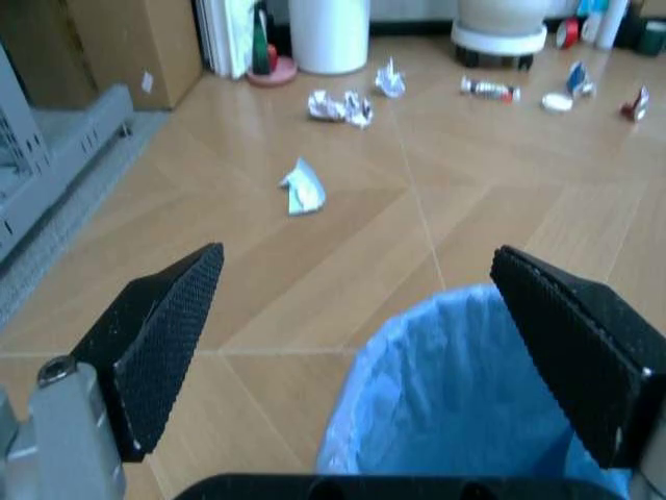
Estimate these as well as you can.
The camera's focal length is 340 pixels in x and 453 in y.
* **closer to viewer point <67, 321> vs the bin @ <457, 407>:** bin @ <457, 407>
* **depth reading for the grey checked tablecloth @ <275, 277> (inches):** grey checked tablecloth not found
